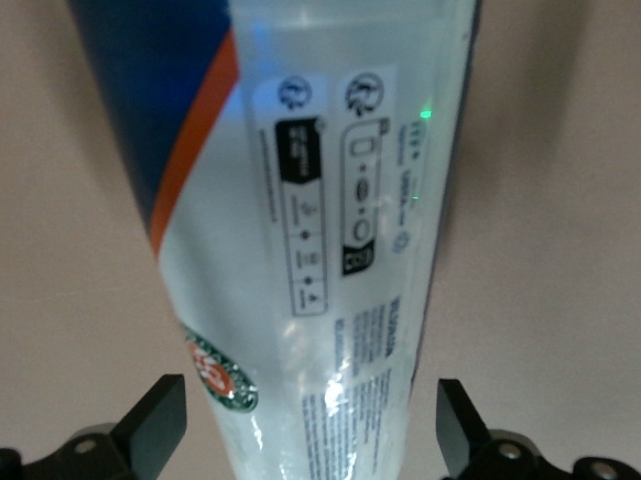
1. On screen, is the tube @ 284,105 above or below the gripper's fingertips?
Above
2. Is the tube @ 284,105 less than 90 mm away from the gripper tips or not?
No
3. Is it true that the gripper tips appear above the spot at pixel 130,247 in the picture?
No
